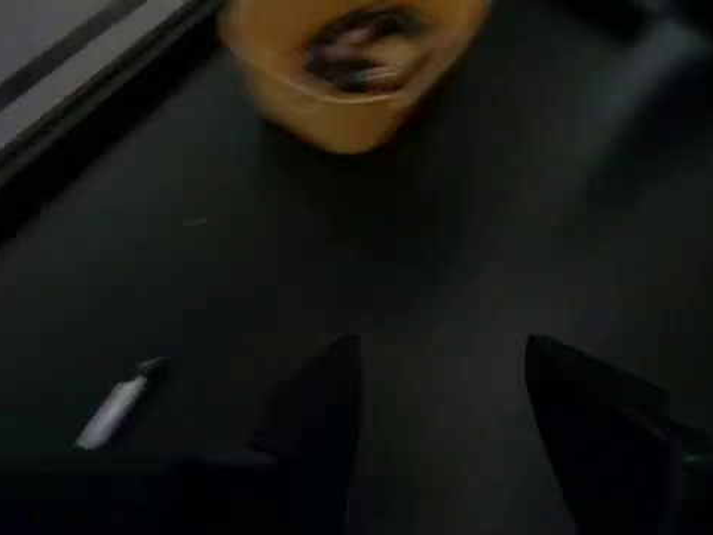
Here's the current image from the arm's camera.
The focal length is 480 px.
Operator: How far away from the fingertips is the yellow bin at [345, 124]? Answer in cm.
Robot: 19.6 centimetres
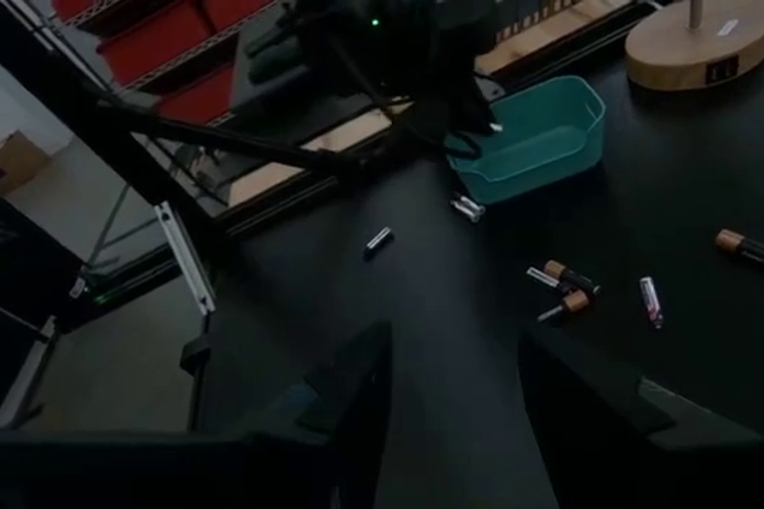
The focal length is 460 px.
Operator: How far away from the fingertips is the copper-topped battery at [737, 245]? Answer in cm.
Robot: 33.3 centimetres
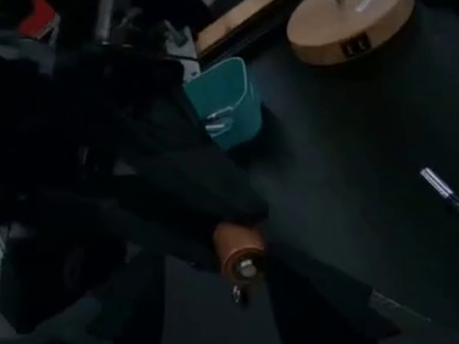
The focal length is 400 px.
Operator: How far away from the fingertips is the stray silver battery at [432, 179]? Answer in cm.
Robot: 26.9 centimetres
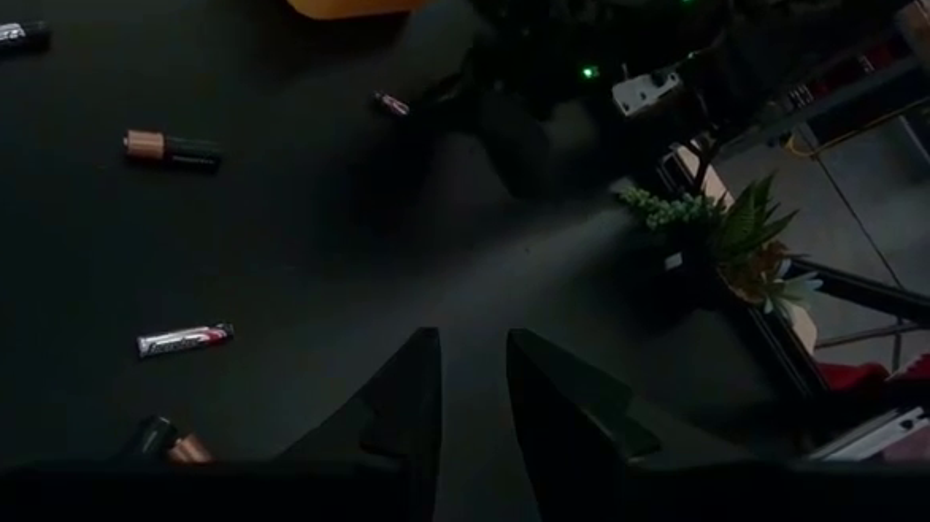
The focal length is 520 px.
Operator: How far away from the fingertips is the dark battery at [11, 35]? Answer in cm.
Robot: 29.0 centimetres
